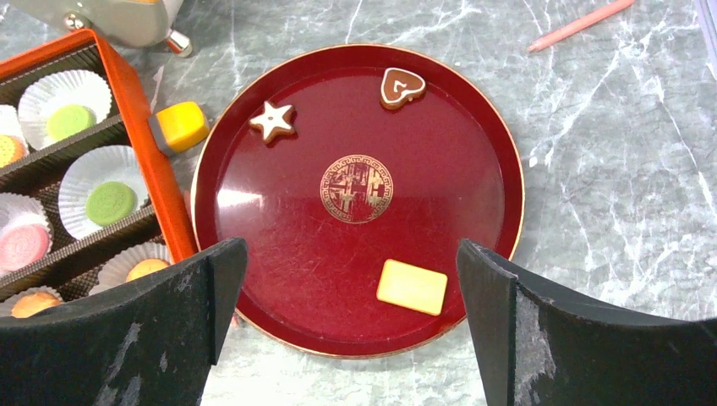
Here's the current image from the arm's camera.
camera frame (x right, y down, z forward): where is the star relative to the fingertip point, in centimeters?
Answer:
[-9.0, -9.8, 22.1]
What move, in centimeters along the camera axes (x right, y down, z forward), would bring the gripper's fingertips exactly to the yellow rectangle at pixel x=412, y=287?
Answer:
[4.6, 5.5, 16.5]
